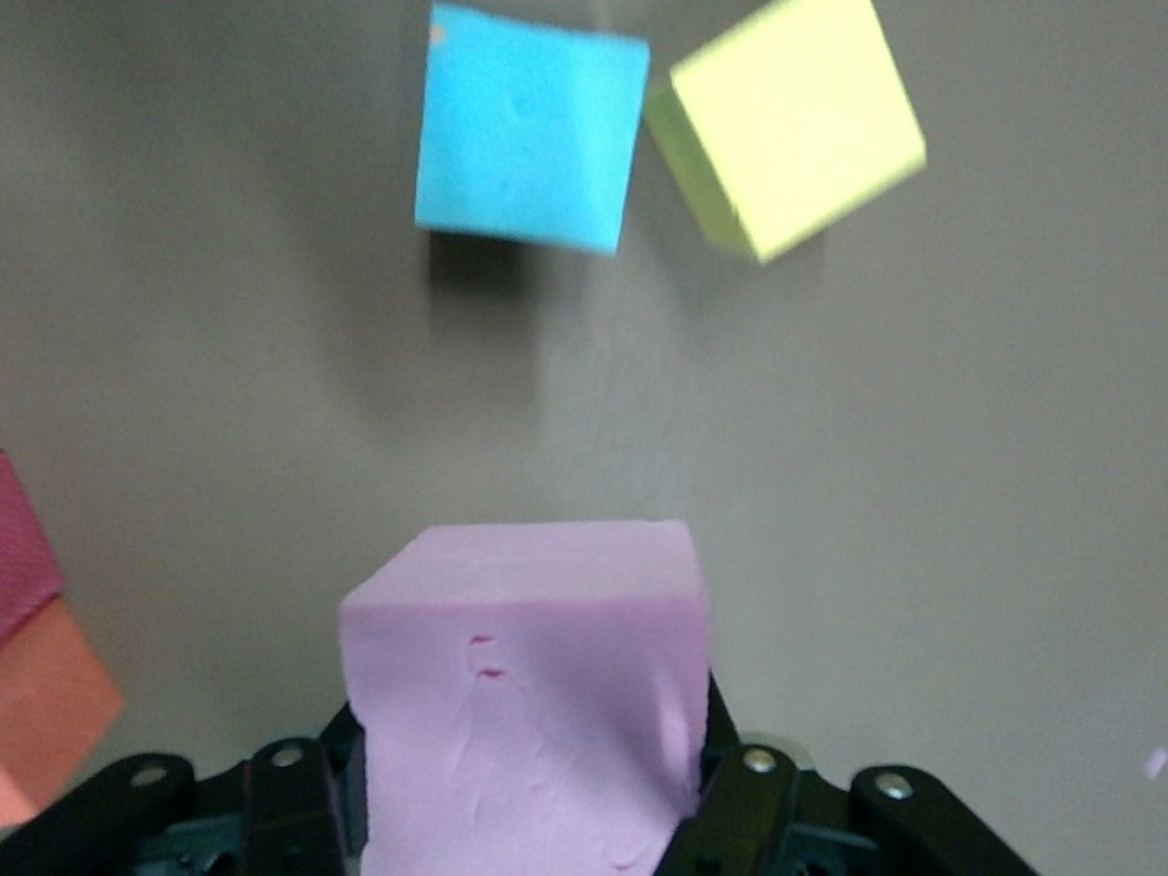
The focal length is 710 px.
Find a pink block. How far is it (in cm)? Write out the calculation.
Location: (530, 661)
Endpoints: (351, 698), (705, 698)
Size in pixels = 705 - 351 = 354 px
Real size ≈ 5.8 cm
Distance from the camera = focal length * real size / size in pixels = 710 * 5.8 / 354 = 11.6 cm
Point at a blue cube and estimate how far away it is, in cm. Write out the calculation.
Location: (533, 104)
Endpoints: (423, 114), (634, 149)
Size in pixels = sqrt((634 - 423)^2 + (149 - 114)^2) = 214 px
Real size ≈ 6.1 cm
Distance from the camera = focal length * real size / size in pixels = 710 * 6.1 / 214 = 20.2 cm
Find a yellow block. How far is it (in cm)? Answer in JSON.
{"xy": [785, 123], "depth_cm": 20.6}
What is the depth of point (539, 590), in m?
0.113
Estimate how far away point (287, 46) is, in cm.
23.8
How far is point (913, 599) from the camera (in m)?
0.348
